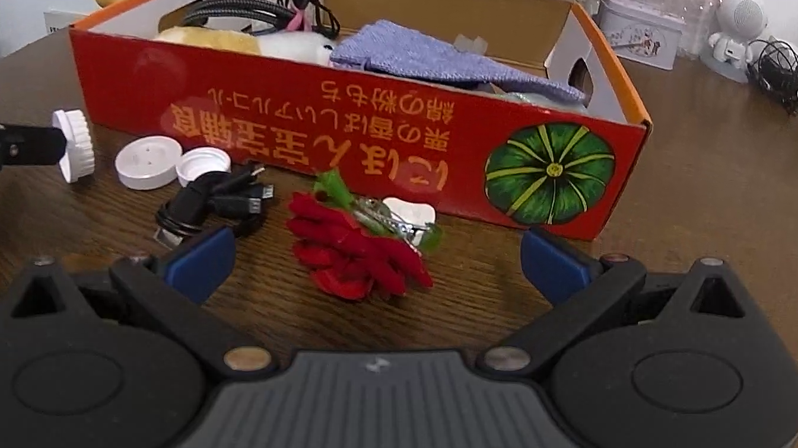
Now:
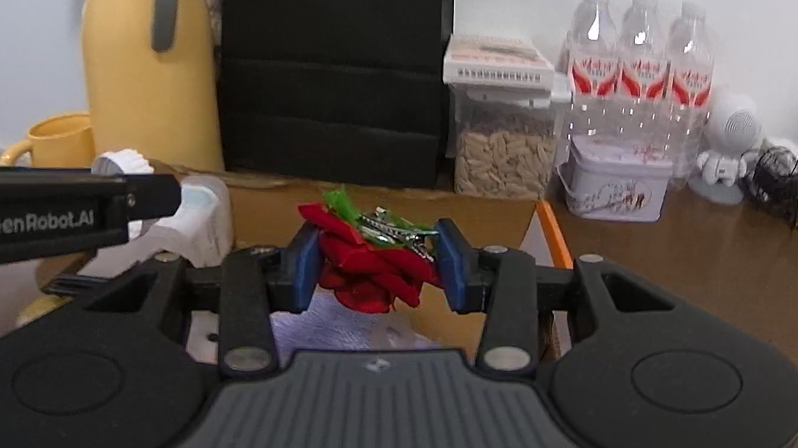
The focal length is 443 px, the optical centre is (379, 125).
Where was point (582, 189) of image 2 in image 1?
[608, 27]
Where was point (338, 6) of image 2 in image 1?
out of view
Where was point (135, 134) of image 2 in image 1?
out of view
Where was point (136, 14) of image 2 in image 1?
out of view
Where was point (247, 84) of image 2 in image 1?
out of view
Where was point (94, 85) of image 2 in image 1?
out of view
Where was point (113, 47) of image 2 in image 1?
out of view
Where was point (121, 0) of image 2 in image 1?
out of view
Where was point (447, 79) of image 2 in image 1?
out of view
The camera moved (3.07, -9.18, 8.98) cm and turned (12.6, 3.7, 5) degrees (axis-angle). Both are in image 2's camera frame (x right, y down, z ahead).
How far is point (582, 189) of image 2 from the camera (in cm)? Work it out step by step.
In image 1: (608, 27)
Lens distortion: too large to triangulate
Estimated depth: about 39.7 cm
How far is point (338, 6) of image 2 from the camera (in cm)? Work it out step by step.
In image 1: out of view, so can't triangulate
Estimated depth: about 43.4 cm
